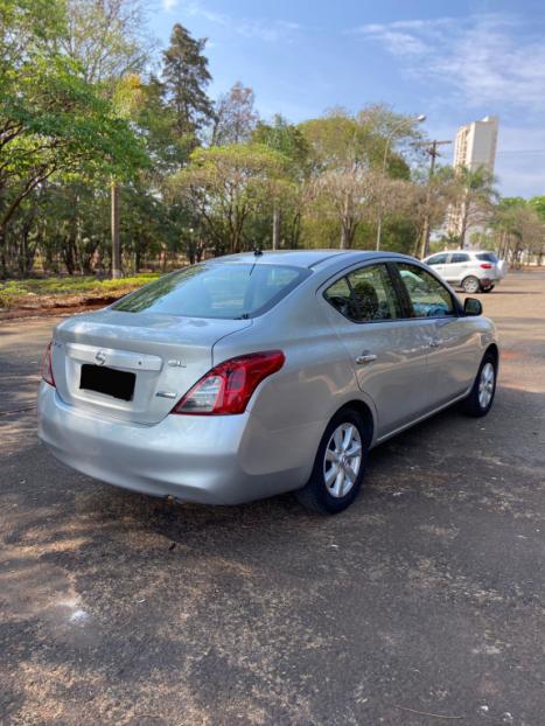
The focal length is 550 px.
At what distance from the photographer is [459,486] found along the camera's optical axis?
3.86 m

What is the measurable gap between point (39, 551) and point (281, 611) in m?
1.37

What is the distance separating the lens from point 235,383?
2660 mm

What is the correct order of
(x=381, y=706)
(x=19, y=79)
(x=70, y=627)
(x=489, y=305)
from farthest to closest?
(x=489, y=305)
(x=19, y=79)
(x=70, y=627)
(x=381, y=706)

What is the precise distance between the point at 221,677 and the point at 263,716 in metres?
0.24

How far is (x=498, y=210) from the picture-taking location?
176 feet

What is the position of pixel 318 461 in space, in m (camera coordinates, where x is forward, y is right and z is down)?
(3.15, 0.26, 0.56)

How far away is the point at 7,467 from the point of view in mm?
4012

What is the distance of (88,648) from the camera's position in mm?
2236

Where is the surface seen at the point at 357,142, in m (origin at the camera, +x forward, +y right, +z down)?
(43.03, 6.65, -17.17)

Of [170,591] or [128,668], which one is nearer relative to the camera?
[128,668]

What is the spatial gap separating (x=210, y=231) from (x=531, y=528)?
37.6 m

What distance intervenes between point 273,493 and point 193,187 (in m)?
28.8

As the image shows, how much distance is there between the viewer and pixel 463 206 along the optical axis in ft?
160

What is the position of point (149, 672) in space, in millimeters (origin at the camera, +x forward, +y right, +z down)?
(2111, -469, 1187)

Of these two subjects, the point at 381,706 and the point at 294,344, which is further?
the point at 294,344

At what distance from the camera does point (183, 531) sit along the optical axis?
10.5 ft

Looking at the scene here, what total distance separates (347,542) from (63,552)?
154cm

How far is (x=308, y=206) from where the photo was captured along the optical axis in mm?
33906

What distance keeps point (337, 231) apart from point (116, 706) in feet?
154

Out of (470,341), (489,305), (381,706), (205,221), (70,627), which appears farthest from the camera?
(205,221)

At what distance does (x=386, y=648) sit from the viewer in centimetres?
226

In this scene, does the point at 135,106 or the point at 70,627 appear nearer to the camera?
the point at 70,627
